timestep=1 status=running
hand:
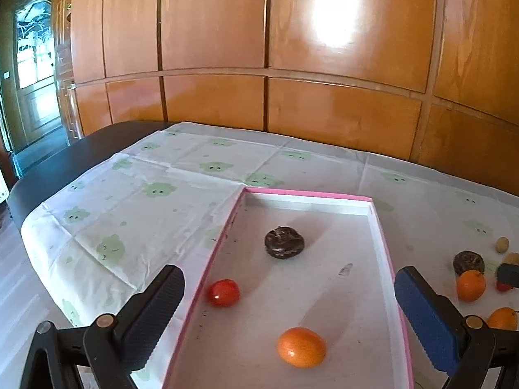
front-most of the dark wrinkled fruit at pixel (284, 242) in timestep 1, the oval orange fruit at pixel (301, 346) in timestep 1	The oval orange fruit
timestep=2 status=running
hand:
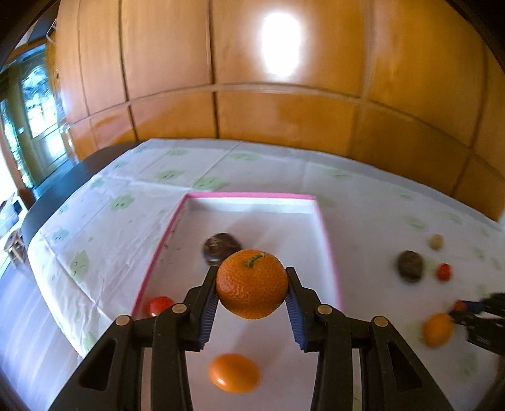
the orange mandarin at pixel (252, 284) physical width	3.7 cm
